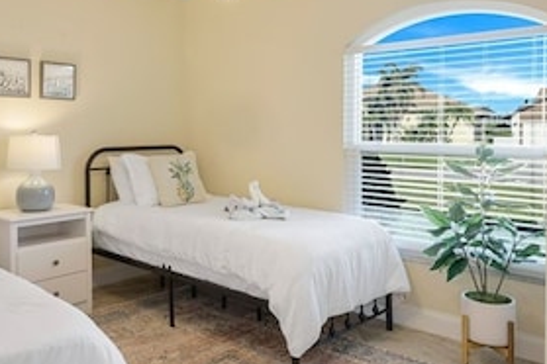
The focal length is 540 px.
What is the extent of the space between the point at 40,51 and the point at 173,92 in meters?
1.34

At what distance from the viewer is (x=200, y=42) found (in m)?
4.78

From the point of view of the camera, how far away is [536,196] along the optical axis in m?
3.24

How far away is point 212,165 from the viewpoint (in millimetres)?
4856

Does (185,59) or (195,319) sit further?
(185,59)

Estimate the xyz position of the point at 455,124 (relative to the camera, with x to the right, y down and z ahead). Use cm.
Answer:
(115, -38, 351)

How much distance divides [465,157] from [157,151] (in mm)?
2582

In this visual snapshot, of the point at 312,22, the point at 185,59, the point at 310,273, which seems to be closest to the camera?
the point at 310,273

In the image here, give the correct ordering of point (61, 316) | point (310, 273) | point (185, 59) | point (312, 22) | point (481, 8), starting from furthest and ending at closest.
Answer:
1. point (185, 59)
2. point (312, 22)
3. point (481, 8)
4. point (310, 273)
5. point (61, 316)

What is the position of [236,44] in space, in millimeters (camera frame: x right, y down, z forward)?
(-333, -1196, 4499)

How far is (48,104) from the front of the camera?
12.9 ft

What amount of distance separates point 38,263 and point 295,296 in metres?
1.73

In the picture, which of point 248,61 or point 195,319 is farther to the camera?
point 248,61

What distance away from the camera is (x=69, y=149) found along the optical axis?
411cm

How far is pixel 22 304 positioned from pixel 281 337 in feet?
6.00

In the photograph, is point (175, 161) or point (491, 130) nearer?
point (491, 130)

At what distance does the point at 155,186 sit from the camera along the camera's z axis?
4.03 meters

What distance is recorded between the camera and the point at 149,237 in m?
3.58

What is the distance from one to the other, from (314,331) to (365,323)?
997 mm

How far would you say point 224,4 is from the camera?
456cm

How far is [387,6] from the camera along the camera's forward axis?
361 cm

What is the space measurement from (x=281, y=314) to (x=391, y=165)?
1494 millimetres

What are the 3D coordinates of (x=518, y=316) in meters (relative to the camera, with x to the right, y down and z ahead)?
(1.38, 0.75, 3.26)
